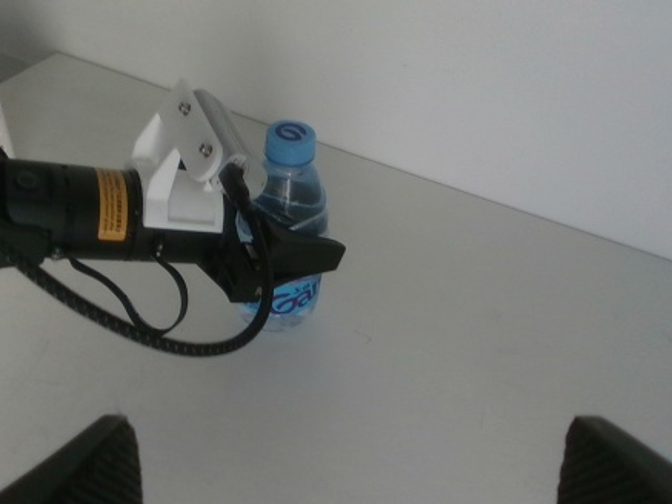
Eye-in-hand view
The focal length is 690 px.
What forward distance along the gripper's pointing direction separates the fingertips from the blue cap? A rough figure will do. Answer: ~14 inches
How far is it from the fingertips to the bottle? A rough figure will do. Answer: ~14 inches
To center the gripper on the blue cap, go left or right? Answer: Left
